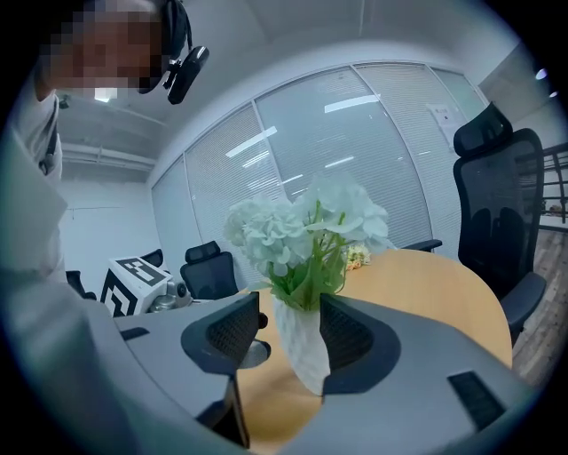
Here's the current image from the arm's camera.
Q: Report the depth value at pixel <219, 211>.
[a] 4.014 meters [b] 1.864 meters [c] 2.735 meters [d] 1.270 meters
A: d
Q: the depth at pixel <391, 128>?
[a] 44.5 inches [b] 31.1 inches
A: b
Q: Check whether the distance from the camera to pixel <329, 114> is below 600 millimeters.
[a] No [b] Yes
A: a
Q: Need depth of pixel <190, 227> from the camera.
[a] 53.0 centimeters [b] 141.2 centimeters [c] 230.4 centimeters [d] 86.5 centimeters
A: b
